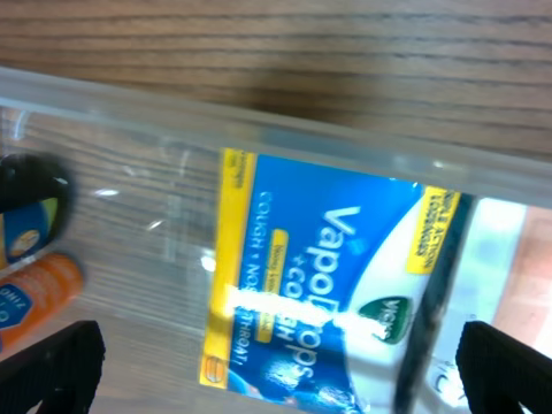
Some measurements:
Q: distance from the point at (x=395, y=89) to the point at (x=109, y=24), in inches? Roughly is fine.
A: About 5in
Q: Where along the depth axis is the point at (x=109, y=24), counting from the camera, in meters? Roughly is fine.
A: About 0.16m
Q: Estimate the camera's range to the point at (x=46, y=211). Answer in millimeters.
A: About 172mm
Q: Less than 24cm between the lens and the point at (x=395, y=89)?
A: Yes
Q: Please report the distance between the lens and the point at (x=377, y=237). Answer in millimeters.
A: About 123mm
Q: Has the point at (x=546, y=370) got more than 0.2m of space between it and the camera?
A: No
